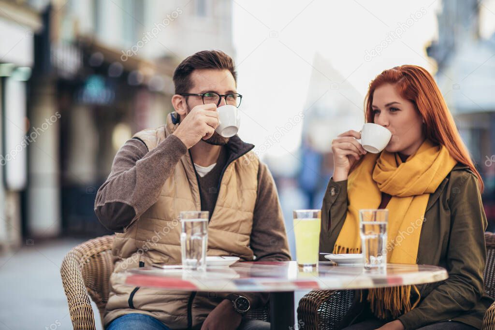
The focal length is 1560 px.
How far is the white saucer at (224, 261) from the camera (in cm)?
338.0
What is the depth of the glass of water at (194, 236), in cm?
331.7
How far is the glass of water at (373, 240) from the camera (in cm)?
333.9
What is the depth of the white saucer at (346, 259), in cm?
347.1
